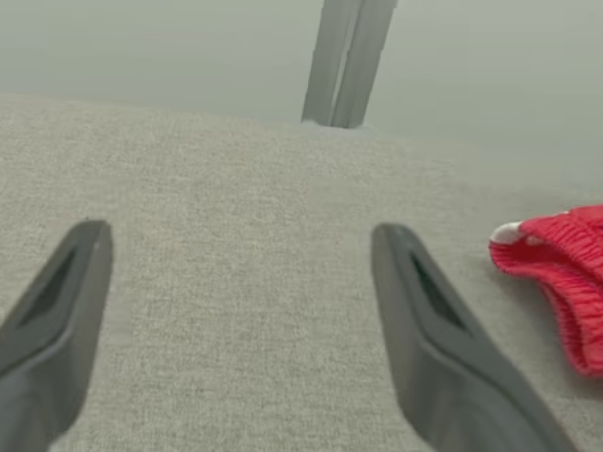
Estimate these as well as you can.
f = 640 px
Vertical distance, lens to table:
0.20 m
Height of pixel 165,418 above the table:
0.00 m
